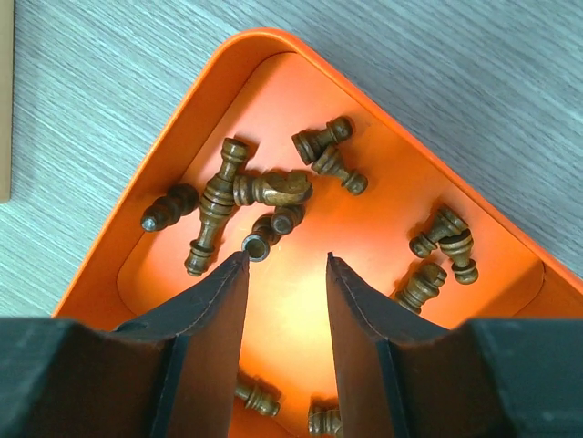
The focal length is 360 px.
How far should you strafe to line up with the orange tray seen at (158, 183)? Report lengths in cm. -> Should be 6.0 cm to the left.
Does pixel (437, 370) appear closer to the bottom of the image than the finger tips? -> Yes.
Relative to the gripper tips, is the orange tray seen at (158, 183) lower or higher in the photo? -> The orange tray seen at (158, 183) is higher in the photo.
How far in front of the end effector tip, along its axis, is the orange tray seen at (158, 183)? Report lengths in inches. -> It's 1.4 in.
